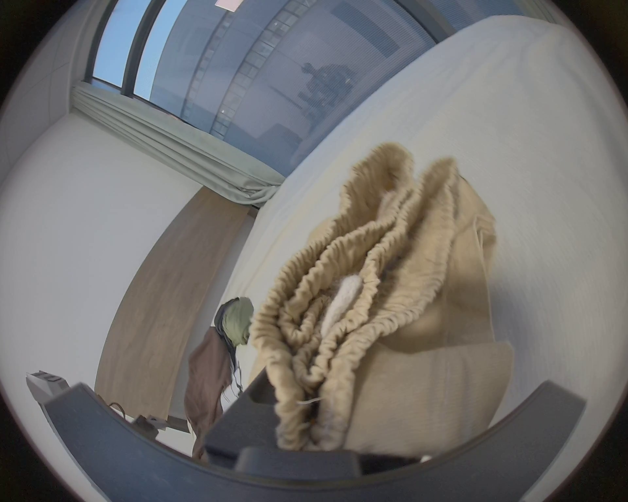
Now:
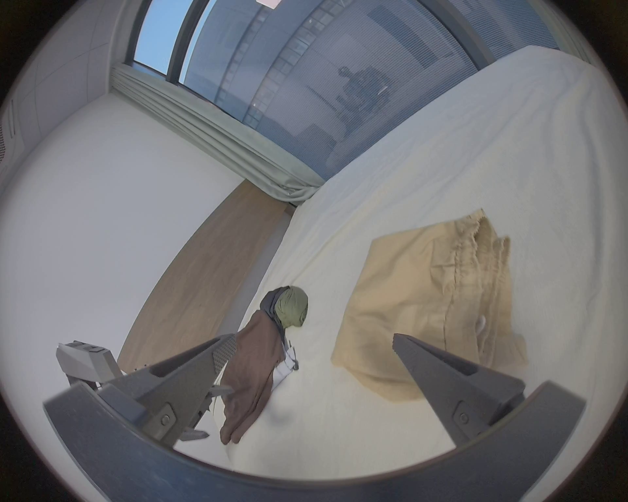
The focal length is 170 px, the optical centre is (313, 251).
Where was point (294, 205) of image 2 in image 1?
[257, 207]
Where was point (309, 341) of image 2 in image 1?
[248, 364]
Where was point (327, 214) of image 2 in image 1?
[280, 212]
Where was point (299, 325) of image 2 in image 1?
[244, 343]
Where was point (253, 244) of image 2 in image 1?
[214, 253]
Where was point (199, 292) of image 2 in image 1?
[162, 311]
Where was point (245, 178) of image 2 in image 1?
[203, 185]
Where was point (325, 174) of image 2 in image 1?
[287, 171]
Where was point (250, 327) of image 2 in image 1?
[202, 347]
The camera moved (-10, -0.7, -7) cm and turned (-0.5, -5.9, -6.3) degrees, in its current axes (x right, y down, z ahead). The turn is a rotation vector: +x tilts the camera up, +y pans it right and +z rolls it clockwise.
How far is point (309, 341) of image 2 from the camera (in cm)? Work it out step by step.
Match in image 1: (248, 364)
Lens distortion: too large to triangulate
Depth ≈ 35.5 cm
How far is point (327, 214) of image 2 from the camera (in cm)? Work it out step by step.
Match in image 1: (280, 212)
Lens distortion: small
Without the rotation = (280, 212) rotated by (0.5, 5.9, 6.3) degrees = (302, 209)
Shift in x = 302 - 327 = -25 px
Pixels from centre = 302 - 313 = -11 px
Depth = (focal length × move right - pixels from centre × move ahead) / shift = (170 × (-10) - (-11) × (-7)) / (-25) = (-1700 - 77) / (-25) = -1777 / (-25) = 71.1 cm
